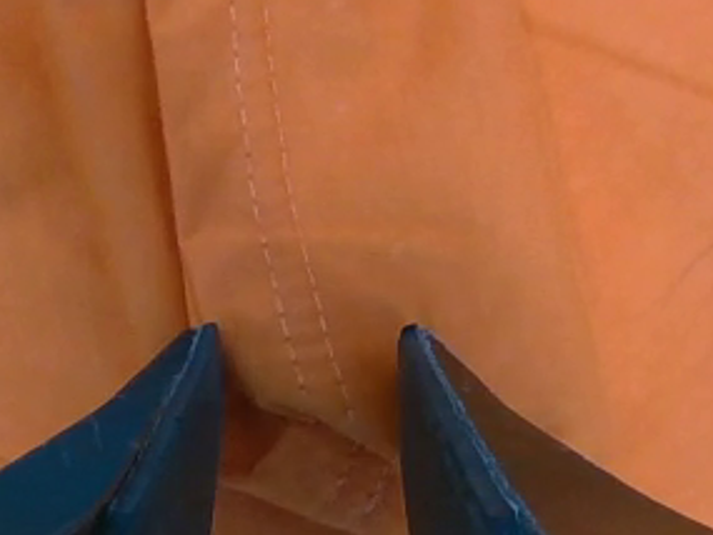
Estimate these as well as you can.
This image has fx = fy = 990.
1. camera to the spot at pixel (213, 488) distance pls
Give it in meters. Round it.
The spot at pixel (213, 488) sits about 0.13 m away.
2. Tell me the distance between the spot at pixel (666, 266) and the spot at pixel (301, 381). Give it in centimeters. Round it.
Approximately 7 cm.
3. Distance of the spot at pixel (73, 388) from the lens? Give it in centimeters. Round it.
15 cm, roughly.
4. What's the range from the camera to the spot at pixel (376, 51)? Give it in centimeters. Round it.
The camera is 15 cm from the spot at pixel (376, 51).
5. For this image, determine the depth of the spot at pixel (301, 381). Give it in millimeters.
About 152 mm from the camera.
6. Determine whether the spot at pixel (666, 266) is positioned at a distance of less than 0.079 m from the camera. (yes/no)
no
